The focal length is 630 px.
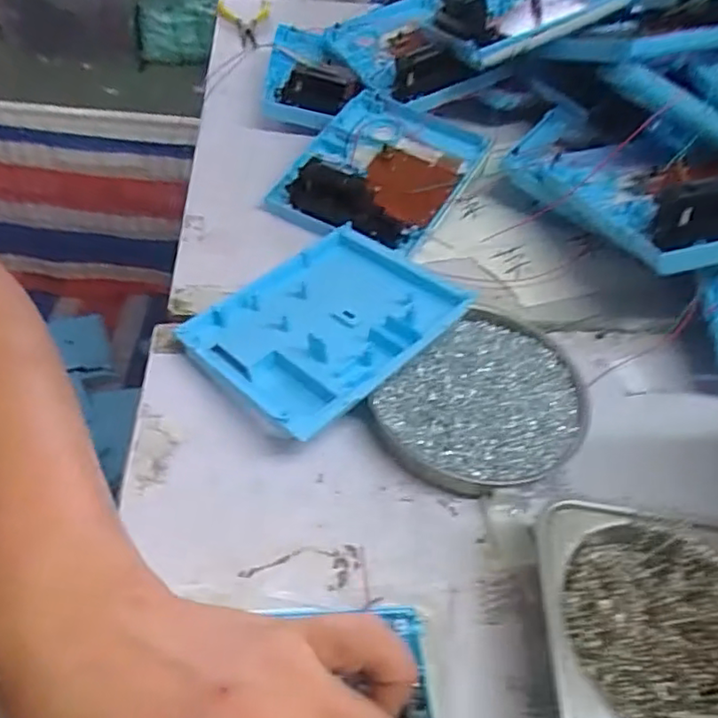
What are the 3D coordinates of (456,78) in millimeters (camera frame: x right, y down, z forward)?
(91, -263, 583)

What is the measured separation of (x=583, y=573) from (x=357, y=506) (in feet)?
0.394

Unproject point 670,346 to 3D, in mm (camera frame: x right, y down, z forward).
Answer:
(224, -10, 466)

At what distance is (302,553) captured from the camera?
0.339m

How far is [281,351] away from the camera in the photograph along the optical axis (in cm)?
40.7

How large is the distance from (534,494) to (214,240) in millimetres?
301

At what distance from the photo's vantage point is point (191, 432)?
377mm

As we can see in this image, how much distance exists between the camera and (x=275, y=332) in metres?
0.419

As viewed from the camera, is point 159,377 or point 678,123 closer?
point 159,377

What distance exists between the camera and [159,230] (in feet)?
3.921

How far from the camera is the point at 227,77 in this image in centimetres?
63.8

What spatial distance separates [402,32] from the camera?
63.9 centimetres

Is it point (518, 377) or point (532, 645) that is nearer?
point (532, 645)

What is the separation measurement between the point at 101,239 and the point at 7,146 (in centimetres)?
22.9

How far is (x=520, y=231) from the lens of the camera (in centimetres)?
52.1

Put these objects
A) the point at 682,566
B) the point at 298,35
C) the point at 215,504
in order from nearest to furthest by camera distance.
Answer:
the point at 682,566, the point at 215,504, the point at 298,35

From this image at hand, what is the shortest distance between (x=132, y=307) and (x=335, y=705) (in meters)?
1.266

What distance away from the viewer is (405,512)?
36.2 centimetres

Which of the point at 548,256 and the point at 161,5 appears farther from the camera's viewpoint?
the point at 161,5

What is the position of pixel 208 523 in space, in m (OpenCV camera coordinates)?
(-0.083, 0.089, 0.345)

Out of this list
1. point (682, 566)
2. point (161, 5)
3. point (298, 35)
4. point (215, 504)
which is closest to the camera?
point (682, 566)

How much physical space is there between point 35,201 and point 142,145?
0.248m

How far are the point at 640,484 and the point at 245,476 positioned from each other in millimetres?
241
